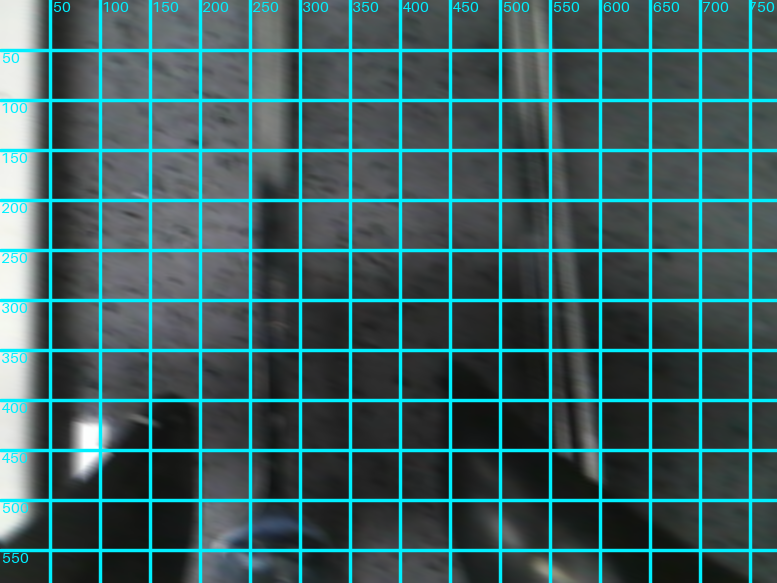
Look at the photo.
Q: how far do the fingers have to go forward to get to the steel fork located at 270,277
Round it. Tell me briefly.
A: 6 cm forward.
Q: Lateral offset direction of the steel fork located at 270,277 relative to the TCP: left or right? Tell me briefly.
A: Left, I think.
